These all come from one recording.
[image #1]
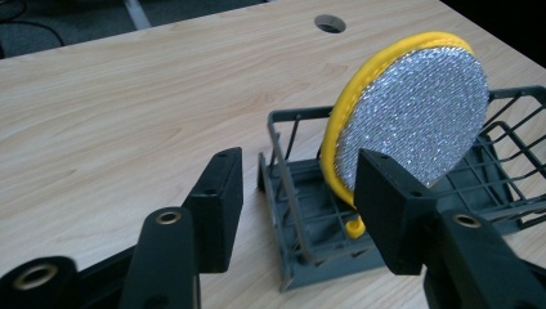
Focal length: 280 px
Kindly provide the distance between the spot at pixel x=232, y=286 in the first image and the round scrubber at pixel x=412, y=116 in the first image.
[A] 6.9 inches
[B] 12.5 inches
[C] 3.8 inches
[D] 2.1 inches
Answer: A
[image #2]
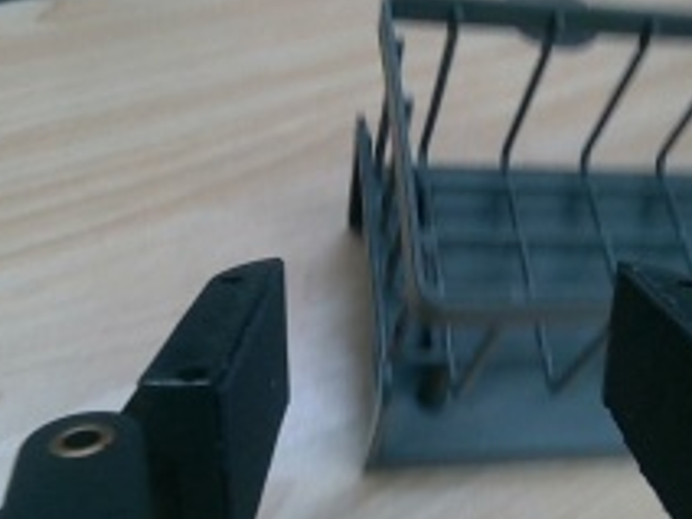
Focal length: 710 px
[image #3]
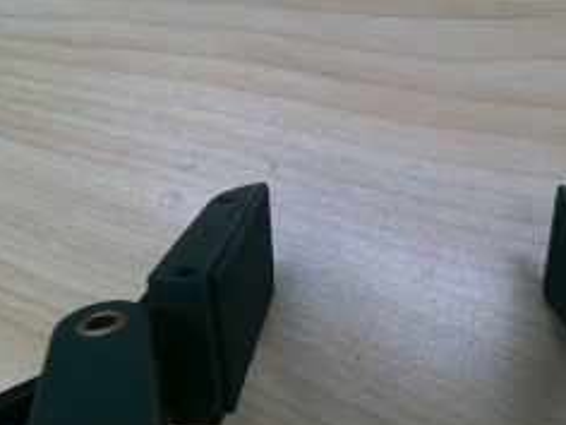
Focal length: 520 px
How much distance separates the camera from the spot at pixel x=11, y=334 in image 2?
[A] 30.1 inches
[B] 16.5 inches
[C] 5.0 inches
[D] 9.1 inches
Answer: D
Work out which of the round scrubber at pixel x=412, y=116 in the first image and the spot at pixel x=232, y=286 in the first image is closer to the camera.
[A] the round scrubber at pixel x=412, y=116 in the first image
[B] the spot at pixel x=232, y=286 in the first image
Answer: A
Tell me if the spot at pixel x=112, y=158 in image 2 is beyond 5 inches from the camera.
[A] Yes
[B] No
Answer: A
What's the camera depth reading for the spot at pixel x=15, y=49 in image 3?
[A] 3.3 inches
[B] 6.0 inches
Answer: B
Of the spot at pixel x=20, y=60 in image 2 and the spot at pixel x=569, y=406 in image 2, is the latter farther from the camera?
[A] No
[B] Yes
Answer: A
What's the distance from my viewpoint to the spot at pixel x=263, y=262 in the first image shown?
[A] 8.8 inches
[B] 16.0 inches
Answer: A
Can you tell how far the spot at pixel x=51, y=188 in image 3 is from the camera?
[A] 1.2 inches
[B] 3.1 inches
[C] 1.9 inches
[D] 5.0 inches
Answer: D
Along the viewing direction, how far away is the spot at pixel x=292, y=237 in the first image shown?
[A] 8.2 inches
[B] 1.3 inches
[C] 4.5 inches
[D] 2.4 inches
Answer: A
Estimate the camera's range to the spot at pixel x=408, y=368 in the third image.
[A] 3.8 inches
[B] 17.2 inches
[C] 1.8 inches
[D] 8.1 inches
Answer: A
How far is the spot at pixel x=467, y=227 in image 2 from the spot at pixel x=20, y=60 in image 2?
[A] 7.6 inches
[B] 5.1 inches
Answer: A
